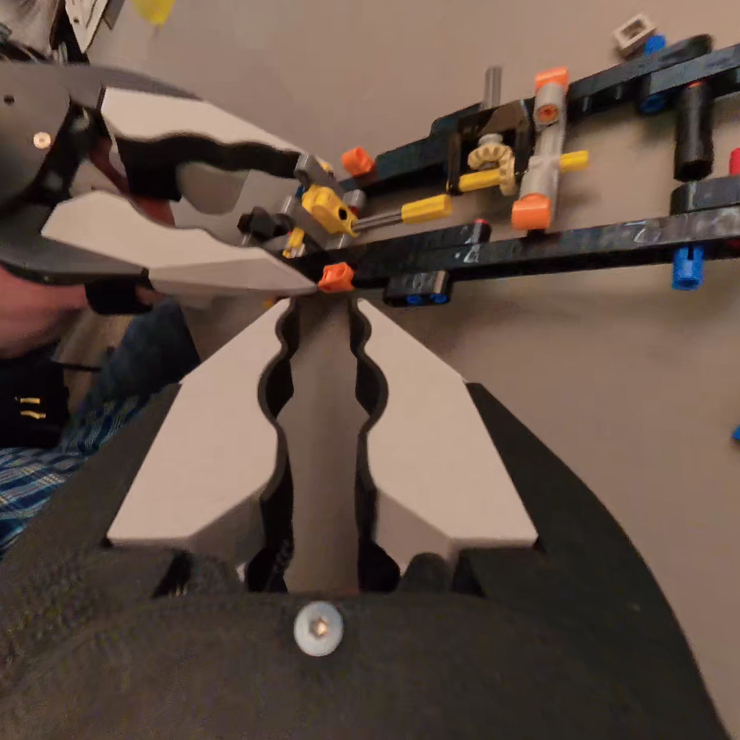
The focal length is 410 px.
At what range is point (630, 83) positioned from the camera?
11.6 cm

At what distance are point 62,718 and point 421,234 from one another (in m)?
0.133

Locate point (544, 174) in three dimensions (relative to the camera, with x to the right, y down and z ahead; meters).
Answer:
(0.045, -0.053, 0.114)

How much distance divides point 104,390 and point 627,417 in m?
0.325

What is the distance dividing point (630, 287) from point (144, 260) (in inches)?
6.12

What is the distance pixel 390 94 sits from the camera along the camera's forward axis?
7.12 inches

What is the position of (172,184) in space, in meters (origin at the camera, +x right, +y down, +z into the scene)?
(-0.098, -0.091, 0.187)

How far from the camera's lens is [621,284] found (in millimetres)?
121

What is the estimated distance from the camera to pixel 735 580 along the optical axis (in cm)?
10.2

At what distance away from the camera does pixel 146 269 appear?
14.2 cm

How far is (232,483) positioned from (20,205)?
0.146 m

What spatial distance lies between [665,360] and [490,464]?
65 millimetres

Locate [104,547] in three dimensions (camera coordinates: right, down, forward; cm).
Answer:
(-4.0, 2.6, 6.0)

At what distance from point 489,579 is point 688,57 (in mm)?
132

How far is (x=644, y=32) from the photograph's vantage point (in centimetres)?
12.1

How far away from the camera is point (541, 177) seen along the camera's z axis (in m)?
0.113

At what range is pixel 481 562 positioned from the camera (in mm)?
65

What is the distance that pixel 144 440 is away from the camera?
76 millimetres
